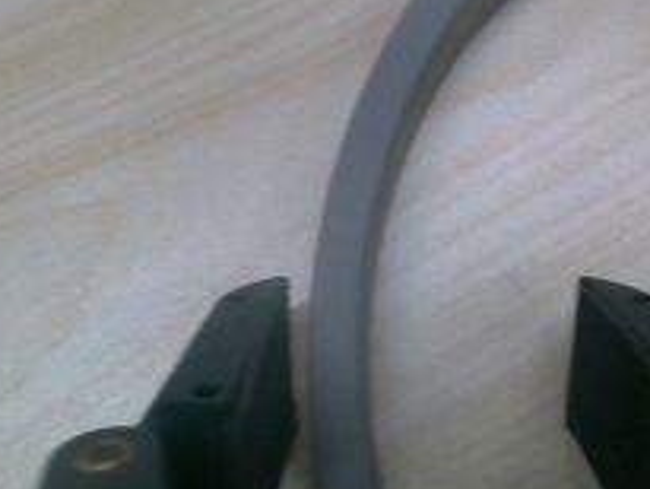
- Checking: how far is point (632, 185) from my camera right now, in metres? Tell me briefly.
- In this image, the depth of point (632, 185) is roughly 0.116 m.
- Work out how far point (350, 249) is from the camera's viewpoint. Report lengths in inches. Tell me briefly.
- Along the camera's viewing axis, point (350, 249) is 3.5 in out.
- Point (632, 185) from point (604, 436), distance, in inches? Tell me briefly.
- Point (632, 185) and point (604, 436) are 2.0 in apart.
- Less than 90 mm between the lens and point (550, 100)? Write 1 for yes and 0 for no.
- 0
